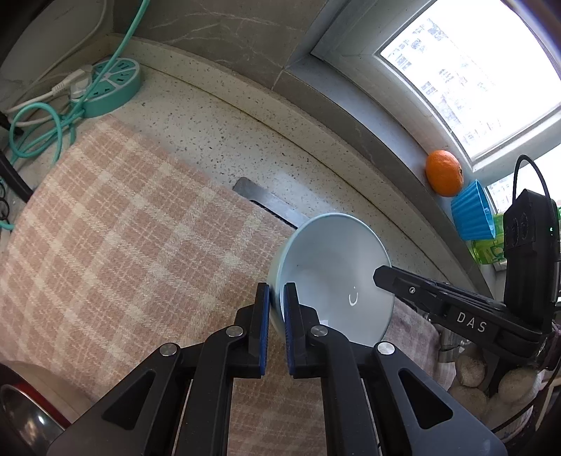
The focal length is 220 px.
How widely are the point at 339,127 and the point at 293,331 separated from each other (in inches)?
10.17

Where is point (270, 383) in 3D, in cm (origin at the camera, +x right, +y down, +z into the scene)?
(-0.5, 13.2, 15.5)

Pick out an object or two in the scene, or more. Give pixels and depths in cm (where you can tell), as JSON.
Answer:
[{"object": "pink checked cloth", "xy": [122, 228], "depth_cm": 14.5}, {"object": "teal round power strip", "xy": [112, 84]}, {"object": "pale blue bowl", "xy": [333, 274], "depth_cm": 17.4}, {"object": "blue ribbed cup", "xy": [471, 210]}]

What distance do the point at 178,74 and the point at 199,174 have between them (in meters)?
0.21

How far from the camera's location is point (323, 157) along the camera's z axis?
28.9cm

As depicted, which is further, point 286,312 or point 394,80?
point 394,80

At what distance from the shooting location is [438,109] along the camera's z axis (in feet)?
0.84

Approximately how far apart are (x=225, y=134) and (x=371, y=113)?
20.8 centimetres

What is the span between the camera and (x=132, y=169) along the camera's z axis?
0.528 feet

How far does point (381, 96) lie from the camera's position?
0.890 feet

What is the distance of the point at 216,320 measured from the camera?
0.515 ft

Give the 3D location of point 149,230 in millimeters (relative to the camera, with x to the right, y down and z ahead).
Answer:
(-104, -2, 155)

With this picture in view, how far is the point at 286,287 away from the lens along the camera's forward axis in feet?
0.38

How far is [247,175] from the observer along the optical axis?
0.802 feet

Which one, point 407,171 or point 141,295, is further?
point 407,171

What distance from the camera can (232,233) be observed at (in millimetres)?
185

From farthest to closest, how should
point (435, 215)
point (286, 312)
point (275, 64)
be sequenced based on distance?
point (435, 215) > point (275, 64) > point (286, 312)

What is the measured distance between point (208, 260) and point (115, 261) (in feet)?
0.26
